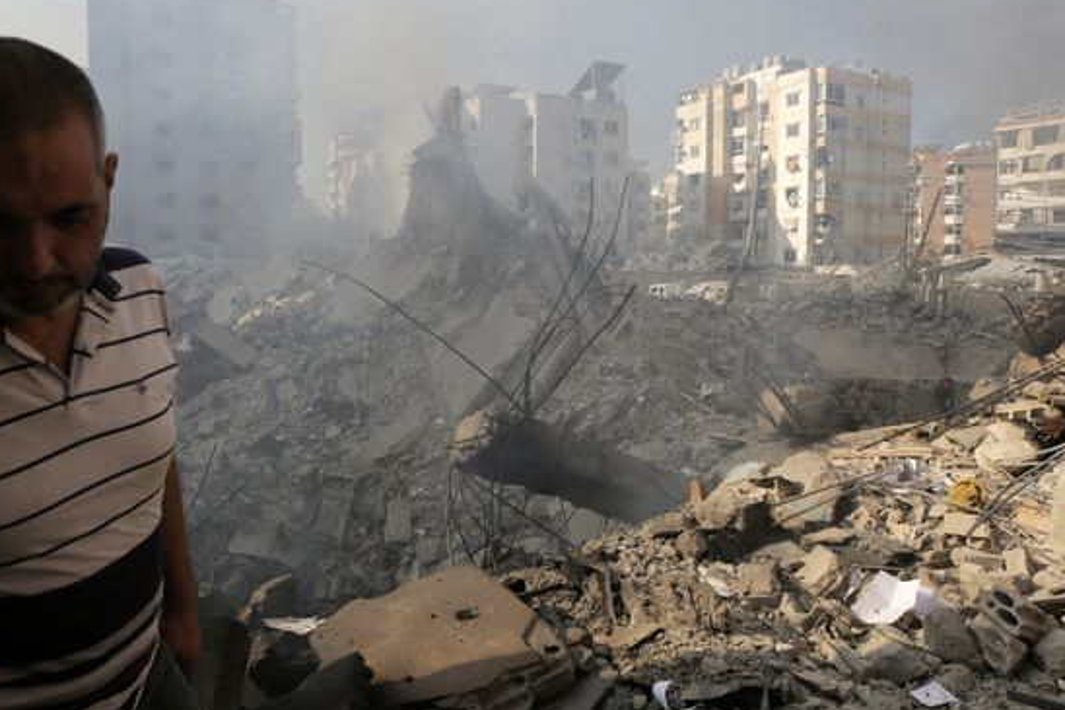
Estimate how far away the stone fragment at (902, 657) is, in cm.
309.0
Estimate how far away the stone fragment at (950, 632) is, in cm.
319.9
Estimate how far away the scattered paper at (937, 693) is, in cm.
291.7
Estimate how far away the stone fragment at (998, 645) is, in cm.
311.3
